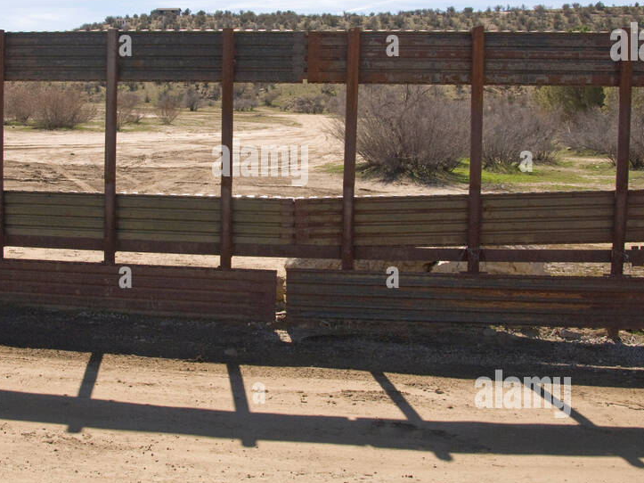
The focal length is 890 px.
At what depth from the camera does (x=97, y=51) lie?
9.54m

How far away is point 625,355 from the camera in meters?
8.99

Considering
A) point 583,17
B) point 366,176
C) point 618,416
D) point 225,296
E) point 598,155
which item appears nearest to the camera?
point 618,416

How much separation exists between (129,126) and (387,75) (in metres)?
30.3

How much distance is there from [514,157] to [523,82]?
1642 centimetres

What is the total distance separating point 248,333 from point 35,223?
2822 millimetres

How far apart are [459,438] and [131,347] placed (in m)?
3.52

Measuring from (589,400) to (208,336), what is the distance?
3.69 meters

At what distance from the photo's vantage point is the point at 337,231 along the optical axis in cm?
965

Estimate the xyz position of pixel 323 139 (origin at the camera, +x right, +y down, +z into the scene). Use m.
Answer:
(0.06, -3.92, 34.05)

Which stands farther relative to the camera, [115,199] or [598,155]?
[598,155]

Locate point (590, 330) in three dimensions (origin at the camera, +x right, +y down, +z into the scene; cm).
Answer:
(284, 93, 971)

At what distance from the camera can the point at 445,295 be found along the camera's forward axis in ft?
30.8

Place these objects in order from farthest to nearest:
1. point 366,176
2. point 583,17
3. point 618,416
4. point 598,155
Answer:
point 583,17 > point 598,155 > point 366,176 > point 618,416

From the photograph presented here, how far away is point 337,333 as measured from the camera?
9292 mm

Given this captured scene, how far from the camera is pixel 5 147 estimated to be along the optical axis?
29.6m

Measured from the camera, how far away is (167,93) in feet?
156

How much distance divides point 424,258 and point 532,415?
2562 millimetres

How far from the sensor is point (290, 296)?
31.3ft

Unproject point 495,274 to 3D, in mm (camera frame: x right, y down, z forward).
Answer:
(1879, 348, 9835)

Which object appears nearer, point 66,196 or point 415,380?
point 415,380

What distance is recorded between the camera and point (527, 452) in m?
6.58

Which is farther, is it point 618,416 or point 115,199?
point 115,199
